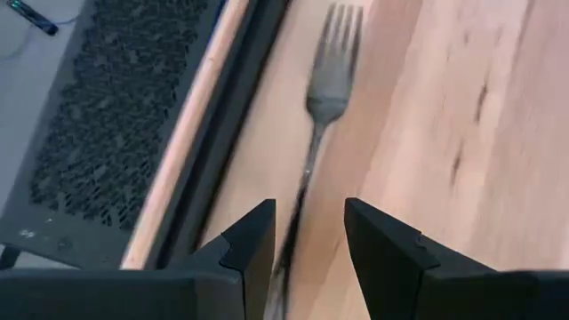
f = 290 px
How far must the fingertips go to be at the fork at x=331, y=80?
9.2 centimeters
